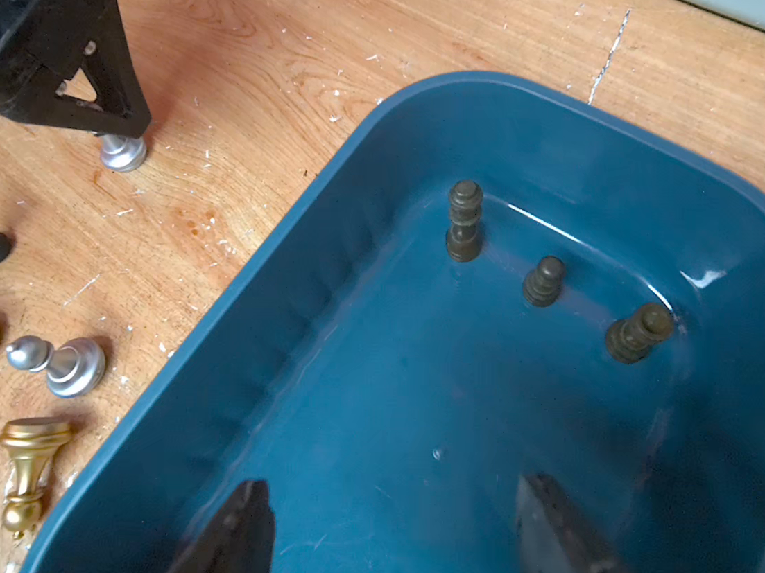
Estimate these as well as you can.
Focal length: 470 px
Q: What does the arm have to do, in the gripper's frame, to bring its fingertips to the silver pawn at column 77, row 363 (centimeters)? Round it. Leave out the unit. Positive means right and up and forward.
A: [-15, -5, 10]
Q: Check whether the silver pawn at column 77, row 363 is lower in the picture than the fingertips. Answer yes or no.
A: no
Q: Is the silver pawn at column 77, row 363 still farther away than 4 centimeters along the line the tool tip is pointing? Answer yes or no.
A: yes
